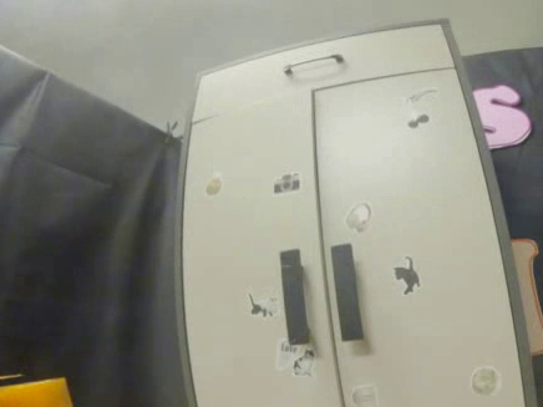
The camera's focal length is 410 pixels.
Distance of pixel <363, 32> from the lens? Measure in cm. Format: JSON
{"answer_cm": 72.8}
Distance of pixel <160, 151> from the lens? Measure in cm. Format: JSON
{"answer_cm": 144.6}
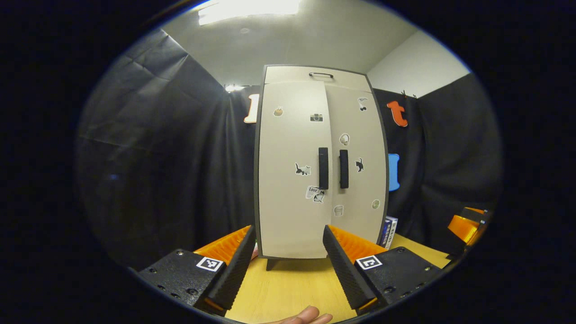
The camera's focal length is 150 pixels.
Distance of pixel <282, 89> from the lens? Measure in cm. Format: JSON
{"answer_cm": 48.8}
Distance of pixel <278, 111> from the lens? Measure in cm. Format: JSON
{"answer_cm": 48.1}
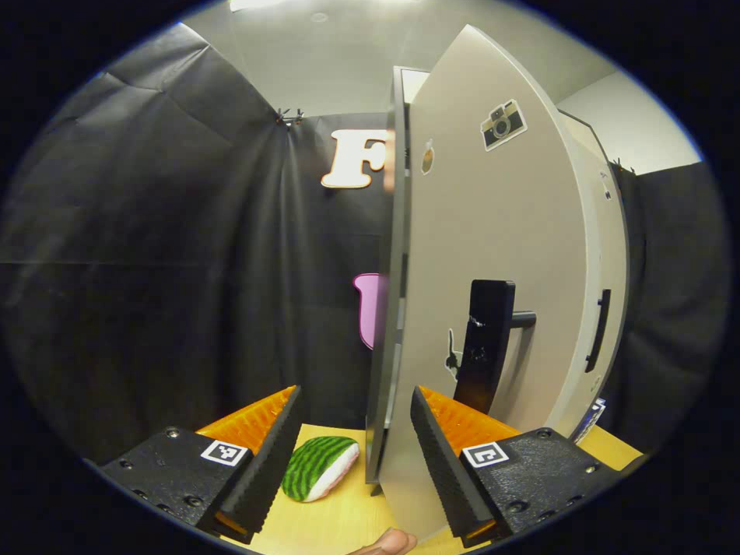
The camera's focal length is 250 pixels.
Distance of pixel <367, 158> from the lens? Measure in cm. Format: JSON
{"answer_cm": 79.6}
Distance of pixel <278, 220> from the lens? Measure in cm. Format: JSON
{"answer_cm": 81.9}
